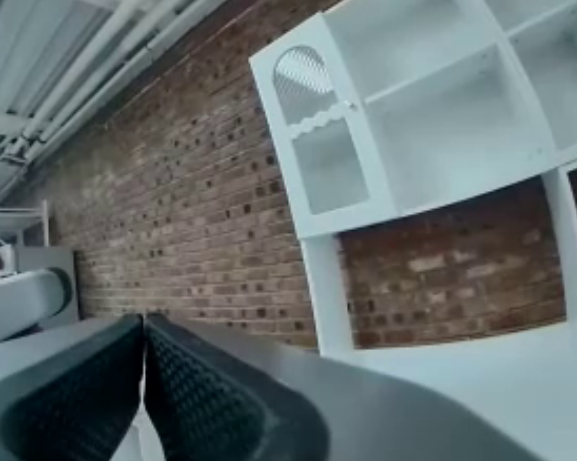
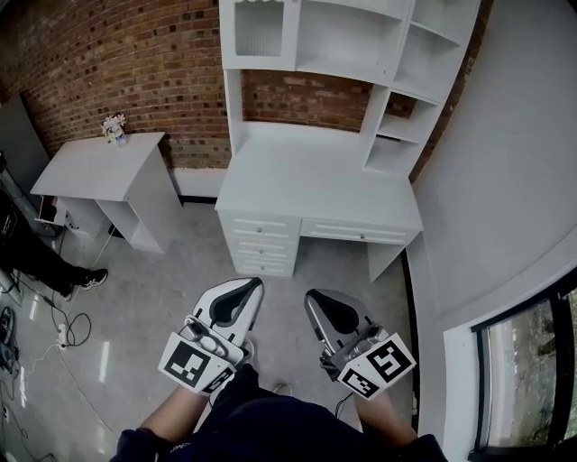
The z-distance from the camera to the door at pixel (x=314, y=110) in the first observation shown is 38.0in.
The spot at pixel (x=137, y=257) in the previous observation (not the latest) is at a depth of 74.7in.
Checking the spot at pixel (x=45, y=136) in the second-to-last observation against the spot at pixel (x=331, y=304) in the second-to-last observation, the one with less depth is the spot at pixel (x=331, y=304) in the second-to-last observation.
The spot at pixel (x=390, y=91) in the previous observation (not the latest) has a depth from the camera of 34.0in.
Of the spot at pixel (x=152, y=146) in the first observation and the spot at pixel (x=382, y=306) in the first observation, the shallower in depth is the spot at pixel (x=382, y=306) in the first observation.
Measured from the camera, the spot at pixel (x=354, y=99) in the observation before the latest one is 35.3in away.
